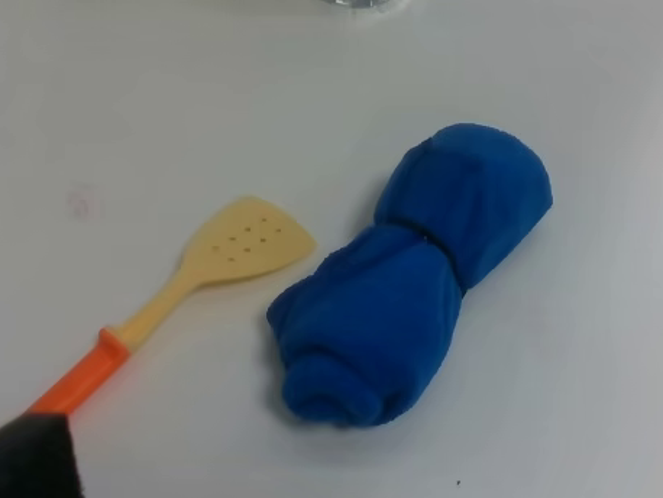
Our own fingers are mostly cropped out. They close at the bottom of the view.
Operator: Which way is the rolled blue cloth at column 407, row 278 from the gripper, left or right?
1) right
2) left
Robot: 2) left
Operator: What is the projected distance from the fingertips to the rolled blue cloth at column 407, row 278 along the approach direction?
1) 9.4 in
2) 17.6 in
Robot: 1) 9.4 in
